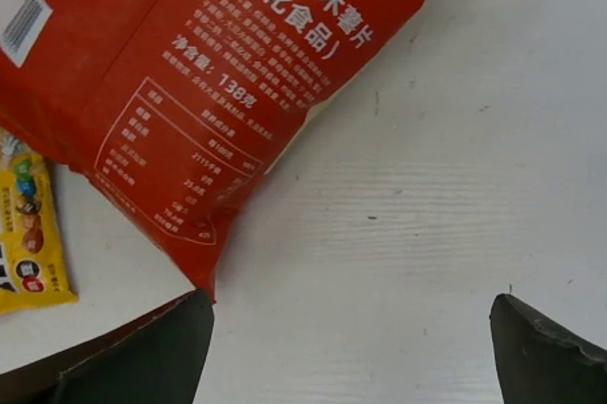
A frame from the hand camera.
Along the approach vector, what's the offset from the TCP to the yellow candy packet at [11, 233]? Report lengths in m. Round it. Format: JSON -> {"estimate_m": 0.12}
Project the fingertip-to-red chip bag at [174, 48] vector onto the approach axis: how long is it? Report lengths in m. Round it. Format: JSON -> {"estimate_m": 0.13}
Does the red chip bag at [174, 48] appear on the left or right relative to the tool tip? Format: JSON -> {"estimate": "left"}
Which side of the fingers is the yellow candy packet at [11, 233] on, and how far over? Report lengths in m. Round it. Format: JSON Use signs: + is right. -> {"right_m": -0.21}
